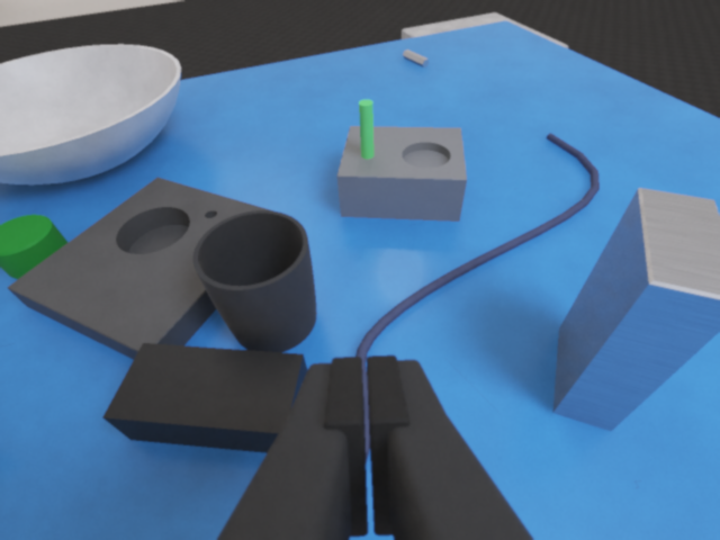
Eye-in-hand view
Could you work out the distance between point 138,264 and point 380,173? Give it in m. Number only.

0.15

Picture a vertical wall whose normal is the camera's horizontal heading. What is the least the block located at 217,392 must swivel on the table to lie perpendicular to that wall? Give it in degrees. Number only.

82

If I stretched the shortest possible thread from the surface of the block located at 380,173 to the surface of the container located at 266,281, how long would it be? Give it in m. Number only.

0.06

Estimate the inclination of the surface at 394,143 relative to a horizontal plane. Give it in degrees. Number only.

0

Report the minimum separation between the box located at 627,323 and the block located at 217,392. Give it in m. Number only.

0.11

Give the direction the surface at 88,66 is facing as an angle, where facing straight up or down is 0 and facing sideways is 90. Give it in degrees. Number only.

59

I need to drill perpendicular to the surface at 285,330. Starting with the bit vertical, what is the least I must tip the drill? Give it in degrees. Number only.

86

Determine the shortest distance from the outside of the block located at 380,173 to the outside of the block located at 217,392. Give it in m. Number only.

0.12

